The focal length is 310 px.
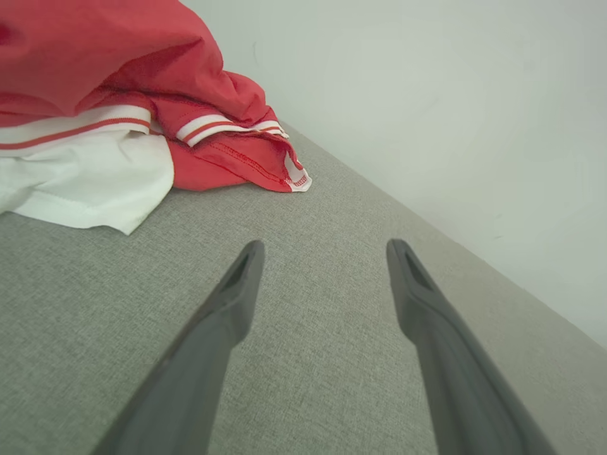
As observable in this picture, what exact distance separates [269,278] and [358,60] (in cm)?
46.9

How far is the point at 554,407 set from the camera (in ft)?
0.85

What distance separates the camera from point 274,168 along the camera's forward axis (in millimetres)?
303

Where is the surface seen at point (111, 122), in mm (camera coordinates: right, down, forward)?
(-124, -68, 203)

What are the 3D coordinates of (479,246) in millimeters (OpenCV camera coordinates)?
(370, 39, 610)

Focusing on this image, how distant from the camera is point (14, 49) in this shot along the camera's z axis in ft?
0.46

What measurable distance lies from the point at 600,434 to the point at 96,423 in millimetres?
432

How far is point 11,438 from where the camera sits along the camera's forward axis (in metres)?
0.12

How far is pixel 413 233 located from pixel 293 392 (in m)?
0.27

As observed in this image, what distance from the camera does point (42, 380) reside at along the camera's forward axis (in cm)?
13.5

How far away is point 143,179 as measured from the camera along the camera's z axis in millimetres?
208

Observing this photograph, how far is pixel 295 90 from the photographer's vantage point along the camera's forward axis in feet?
1.93

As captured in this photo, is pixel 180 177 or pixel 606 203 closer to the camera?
pixel 180 177

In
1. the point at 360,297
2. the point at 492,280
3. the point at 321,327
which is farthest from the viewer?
the point at 492,280

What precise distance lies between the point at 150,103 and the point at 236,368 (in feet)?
0.62

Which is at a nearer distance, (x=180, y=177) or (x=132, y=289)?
(x=132, y=289)

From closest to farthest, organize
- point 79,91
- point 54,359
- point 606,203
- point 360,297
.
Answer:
point 54,359 → point 79,91 → point 360,297 → point 606,203

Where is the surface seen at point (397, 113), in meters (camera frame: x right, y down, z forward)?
(0.172, -0.209, 0.552)

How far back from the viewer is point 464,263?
394 millimetres

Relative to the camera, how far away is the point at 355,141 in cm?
59.6

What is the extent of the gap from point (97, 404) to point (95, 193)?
11.9 cm

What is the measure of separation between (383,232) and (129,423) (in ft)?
1.04

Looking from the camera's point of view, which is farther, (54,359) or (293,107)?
(293,107)
